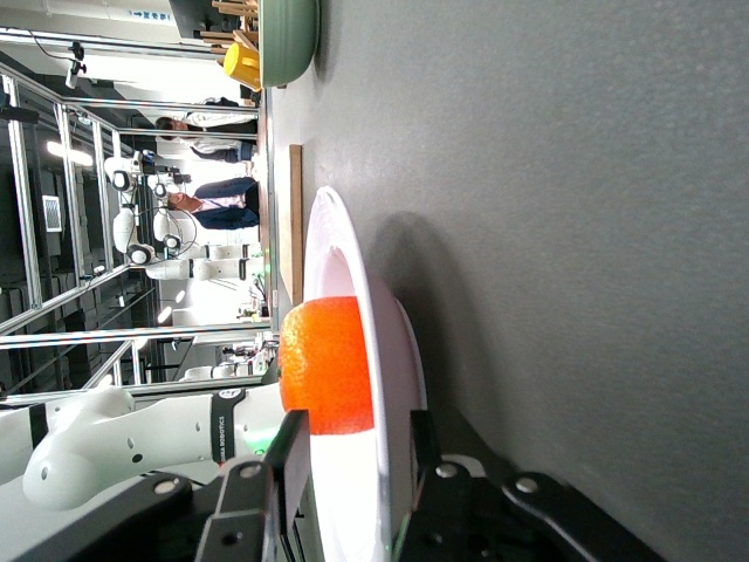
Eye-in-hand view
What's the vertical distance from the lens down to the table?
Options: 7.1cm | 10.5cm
7.1cm
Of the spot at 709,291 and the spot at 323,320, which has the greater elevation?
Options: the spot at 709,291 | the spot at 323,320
the spot at 323,320
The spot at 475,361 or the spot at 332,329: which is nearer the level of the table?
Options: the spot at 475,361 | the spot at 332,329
the spot at 475,361
